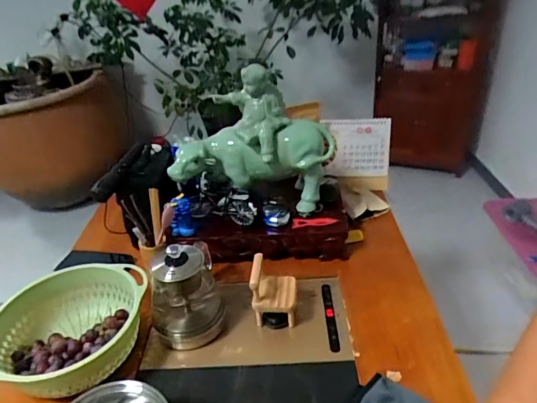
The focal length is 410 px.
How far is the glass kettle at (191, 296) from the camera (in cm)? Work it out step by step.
Edge pixels: (186, 244), (186, 350)
Real size ≈ 19.2 cm
Apparent size = 350 − 244 = 106 px
Depth = focal length × real size ÷ apparent size = 410 × 19.2 ÷ 106 = 74.3 cm
